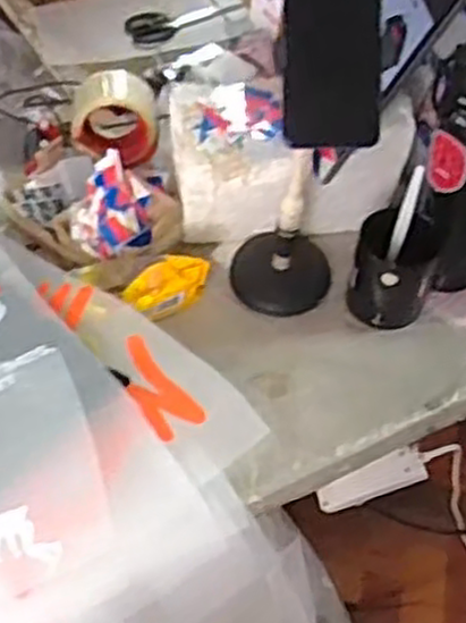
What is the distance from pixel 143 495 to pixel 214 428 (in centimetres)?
9.4

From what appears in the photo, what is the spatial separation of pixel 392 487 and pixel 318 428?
0.455ft

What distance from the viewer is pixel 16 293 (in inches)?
31.59

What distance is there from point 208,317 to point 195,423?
0.553 feet

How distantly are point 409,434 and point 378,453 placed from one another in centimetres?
5.1

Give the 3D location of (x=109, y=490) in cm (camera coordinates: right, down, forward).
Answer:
(-10.6, 15.4, 68.4)

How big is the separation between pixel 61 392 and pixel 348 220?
0.390 m

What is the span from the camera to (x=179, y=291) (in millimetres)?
839

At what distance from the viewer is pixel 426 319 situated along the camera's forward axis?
0.890 meters

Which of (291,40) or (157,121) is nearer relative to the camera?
(291,40)

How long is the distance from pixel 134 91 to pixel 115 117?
5.1cm

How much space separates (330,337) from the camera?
885 mm

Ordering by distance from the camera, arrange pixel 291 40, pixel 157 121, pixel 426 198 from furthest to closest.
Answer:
pixel 157 121 → pixel 426 198 → pixel 291 40

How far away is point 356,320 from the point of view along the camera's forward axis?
0.893 meters

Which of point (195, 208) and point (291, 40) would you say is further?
point (195, 208)

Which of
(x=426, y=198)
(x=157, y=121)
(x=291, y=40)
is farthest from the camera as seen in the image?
(x=157, y=121)

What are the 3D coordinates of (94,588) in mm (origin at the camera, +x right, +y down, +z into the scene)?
(-119, 238, 677)

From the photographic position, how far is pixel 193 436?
73.3 cm

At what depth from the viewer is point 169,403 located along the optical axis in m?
0.740

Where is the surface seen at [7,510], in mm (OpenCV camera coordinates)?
(-184, 162, 642)

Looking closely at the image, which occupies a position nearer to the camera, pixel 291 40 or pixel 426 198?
pixel 291 40

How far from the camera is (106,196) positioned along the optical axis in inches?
35.82

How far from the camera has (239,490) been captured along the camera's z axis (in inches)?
29.02
